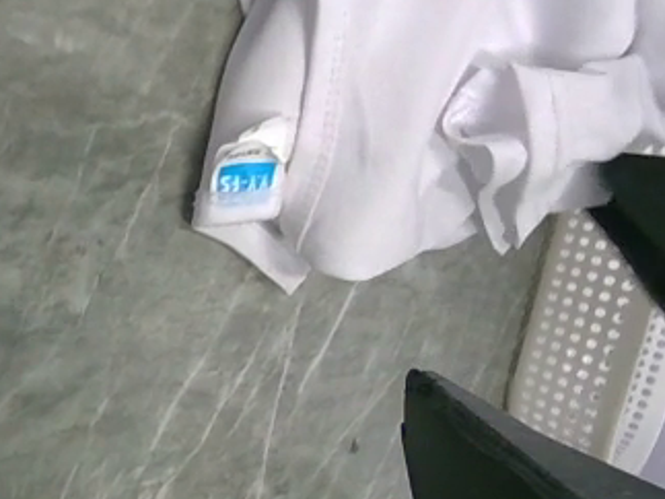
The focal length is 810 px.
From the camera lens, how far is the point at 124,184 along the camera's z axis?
25.0 centimetres

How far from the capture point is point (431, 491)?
0.133 m

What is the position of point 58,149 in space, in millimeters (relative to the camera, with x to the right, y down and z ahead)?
(-78, -29, 224)

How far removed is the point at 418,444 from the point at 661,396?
700 millimetres

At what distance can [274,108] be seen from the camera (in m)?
0.265

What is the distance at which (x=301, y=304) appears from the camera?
359 millimetres

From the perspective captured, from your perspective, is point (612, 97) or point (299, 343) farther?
point (299, 343)

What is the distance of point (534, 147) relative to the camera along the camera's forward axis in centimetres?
31.7

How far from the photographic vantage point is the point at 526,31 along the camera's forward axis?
33.9 cm

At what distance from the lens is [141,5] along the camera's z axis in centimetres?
23.9

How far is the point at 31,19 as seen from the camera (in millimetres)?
207

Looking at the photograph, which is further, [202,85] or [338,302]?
[338,302]

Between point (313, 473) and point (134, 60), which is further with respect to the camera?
point (313, 473)

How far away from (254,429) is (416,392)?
22.0 cm

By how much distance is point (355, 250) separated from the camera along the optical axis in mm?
296

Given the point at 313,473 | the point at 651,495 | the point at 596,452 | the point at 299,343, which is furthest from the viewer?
the point at 596,452

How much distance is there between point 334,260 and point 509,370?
0.382m

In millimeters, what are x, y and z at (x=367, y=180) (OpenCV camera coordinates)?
(11, -24, 292)

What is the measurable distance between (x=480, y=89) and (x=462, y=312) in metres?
0.229

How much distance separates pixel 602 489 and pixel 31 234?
176mm

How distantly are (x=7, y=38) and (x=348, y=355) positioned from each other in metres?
0.253

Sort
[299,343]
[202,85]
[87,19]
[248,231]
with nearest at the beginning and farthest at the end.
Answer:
[87,19], [202,85], [248,231], [299,343]

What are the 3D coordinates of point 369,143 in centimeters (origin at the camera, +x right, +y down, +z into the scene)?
(1.2, -3.7, 28.8)
